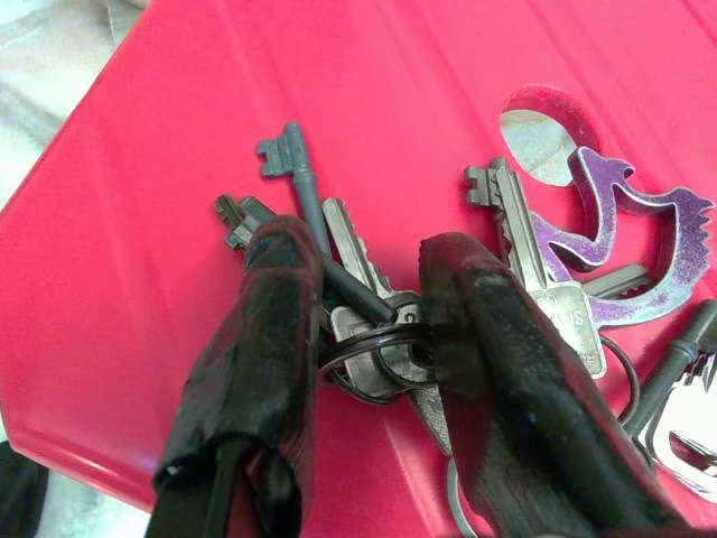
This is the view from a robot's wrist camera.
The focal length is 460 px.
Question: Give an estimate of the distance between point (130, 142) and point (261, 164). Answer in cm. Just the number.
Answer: 3.5

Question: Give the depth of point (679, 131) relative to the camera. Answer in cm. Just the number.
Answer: 14.5

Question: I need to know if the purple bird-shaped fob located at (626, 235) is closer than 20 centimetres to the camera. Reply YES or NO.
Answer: YES.

